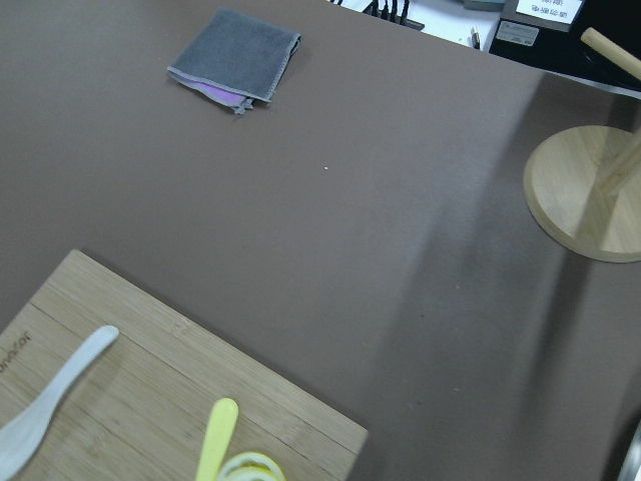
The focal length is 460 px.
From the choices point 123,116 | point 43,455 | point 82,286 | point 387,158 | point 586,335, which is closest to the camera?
point 43,455

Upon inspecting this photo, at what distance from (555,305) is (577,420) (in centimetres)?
9.7

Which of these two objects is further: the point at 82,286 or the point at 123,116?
the point at 123,116

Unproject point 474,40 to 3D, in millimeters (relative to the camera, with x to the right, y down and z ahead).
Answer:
(221, -288, 672)

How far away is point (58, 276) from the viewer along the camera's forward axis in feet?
1.46

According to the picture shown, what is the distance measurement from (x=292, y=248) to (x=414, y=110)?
21.0 cm

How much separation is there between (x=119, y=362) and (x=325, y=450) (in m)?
0.19

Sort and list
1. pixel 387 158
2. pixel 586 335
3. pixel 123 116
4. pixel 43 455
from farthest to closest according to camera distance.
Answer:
pixel 123 116, pixel 387 158, pixel 586 335, pixel 43 455

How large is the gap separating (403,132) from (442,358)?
244 mm

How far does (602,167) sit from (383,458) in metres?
0.35

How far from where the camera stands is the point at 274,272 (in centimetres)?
45.0

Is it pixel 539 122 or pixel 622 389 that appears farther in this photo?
pixel 539 122

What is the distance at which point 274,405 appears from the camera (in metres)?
0.38

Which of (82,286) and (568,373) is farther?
(82,286)

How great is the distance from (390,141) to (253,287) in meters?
0.21

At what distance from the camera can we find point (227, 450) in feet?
1.20

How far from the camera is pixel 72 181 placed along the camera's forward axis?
0.51 metres

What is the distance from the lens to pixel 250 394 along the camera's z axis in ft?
1.27

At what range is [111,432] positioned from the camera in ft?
1.25

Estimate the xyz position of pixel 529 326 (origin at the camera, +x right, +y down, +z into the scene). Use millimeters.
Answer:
(184, 77, 411)

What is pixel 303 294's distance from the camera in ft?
1.44

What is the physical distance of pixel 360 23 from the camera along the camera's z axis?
0.58 m

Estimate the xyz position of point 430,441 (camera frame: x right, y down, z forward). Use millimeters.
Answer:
(88, 165, 378)
